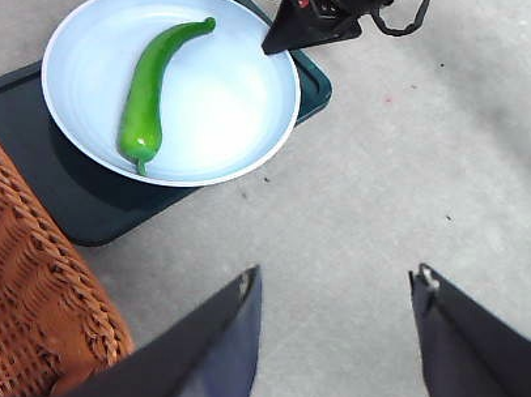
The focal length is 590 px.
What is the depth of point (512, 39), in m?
0.691
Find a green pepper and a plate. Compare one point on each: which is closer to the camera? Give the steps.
Green pepper: at (139, 137), depth ≈ 44.8 cm
Plate: at (229, 95), depth ≈ 52.7 cm
Depths: 44.8 < 52.7
Answer: green pepper
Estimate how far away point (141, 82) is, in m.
0.482
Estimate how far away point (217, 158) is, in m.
0.489
